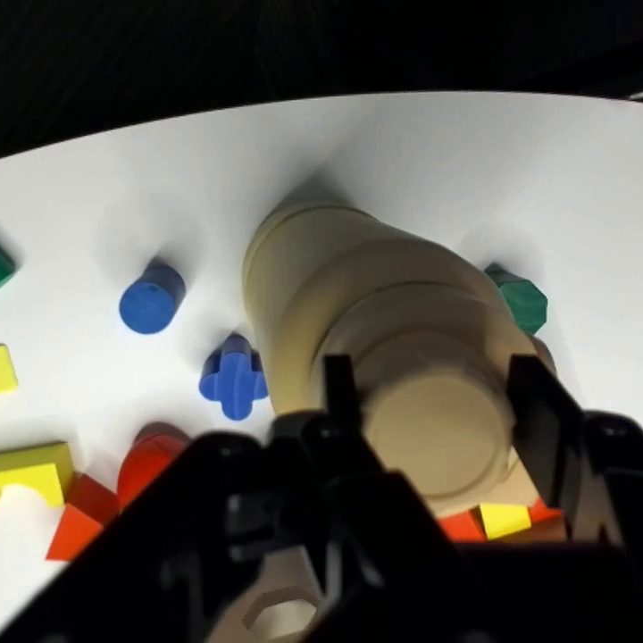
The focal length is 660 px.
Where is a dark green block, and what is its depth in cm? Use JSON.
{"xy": [528, 302], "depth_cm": 39.4}
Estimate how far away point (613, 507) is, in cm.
9.5
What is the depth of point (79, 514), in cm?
40.1
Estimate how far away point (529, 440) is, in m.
0.151
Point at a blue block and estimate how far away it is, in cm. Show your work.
Position in the image: (154, 293)
Edge pixels: (134, 281), (172, 318)
Size in pixels = sqrt((172 - 134)^2 + (318 - 281)^2) = 53 px
True size: about 2.8 cm
Distance = focal length * true size / size in pixels = 660 * 2.8 / 53 = 34.9 cm
